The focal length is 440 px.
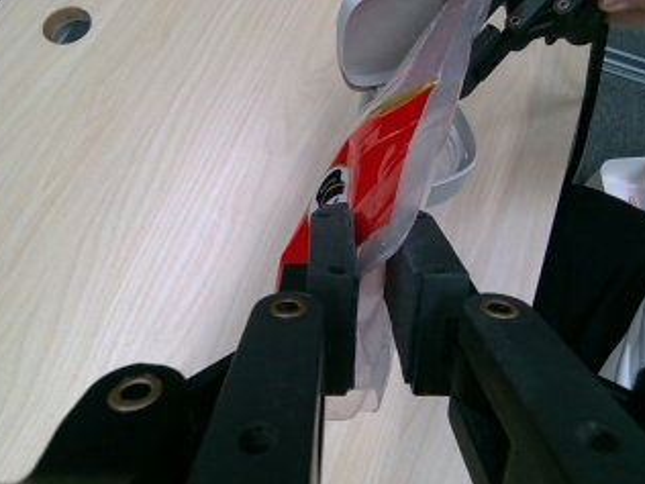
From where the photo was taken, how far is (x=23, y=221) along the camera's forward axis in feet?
1.281

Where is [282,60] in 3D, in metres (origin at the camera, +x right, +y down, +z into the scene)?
(-0.039, -0.181, 0.444)

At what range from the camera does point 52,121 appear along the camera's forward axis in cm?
42.5

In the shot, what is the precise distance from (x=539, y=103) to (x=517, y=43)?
21.0 centimetres

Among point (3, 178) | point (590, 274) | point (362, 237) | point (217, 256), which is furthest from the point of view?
point (590, 274)

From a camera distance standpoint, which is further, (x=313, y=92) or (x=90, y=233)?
(x=313, y=92)

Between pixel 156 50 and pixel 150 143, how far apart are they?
4.33 inches

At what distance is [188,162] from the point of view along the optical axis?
0.407 meters

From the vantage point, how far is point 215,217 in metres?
0.388

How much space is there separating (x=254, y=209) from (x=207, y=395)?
0.327m

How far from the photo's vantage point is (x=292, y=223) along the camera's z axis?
0.384m

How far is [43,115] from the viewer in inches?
16.82

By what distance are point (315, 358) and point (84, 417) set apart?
3.1cm

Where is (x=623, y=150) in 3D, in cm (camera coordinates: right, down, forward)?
(76.8, -23.5, 109.6)

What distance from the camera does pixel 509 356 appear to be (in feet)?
0.205

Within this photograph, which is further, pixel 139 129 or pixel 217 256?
pixel 139 129

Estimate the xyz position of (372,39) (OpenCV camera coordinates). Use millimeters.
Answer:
(31, -124, 271)

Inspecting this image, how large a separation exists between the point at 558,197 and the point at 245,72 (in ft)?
1.041

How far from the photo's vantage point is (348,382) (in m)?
0.086

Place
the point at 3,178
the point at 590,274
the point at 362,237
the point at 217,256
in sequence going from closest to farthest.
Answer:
1. the point at 362,237
2. the point at 217,256
3. the point at 3,178
4. the point at 590,274

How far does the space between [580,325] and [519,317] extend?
422 millimetres

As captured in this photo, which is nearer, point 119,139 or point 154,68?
point 119,139

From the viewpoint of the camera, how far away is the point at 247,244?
1.242 ft
